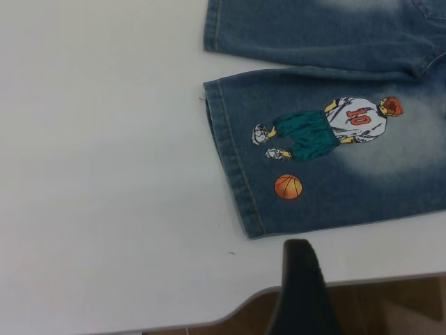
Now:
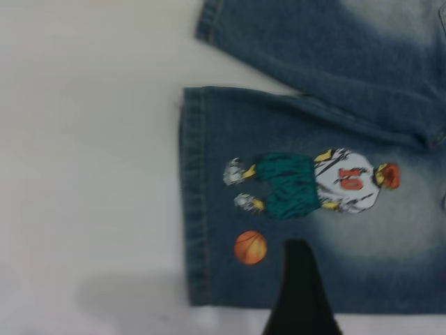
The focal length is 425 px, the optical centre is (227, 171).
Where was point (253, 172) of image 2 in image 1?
[275, 132]
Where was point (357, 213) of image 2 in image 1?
[372, 140]
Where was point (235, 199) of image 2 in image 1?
[265, 153]
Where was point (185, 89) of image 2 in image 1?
[203, 84]
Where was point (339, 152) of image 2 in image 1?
[343, 100]
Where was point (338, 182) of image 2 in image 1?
[349, 121]
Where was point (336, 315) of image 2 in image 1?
[378, 223]
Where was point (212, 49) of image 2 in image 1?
[219, 55]
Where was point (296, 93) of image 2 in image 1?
[293, 66]
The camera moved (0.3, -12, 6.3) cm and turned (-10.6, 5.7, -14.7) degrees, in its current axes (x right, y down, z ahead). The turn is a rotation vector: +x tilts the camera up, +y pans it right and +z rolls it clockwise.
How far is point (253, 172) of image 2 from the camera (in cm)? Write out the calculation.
Same point in image 1: (275, 132)
Lens distortion: small
Corrected for the turn = (275, 132) rotated by (10.6, -5.7, 14.7) degrees = (252, 60)
Shift in y = 60 − 172 = -112 px
Pixels from centre = 60 − 171 = -111 px
Depth = (focal length × move down − pixels from centre × move ahead) ÷ shift = (425 × (-12) − (-111) × 6.3) ÷ (-112) = (-5100 − (-699.3)) ÷ (-112) = -4400.7 ÷ (-112) = 39.3 cm
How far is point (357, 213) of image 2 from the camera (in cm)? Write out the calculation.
Same point in image 1: (372, 140)
Lens distortion: small
Corrected for the turn = (372, 140) rotated by (10.6, -5.7, 14.7) degrees = (342, 95)
Shift in y = 95 − 213 = -118 px
Pixels from centre = 95 − 171 = -76 px
Depth = (focal length × move down − pixels from centre × move ahead) ÷ shift = (425 × (-12) − (-76) × 6.3) ÷ (-118) = (-5100 − (-478.8)) ÷ (-118) = -4621.2 ÷ (-118) = 39.2 cm
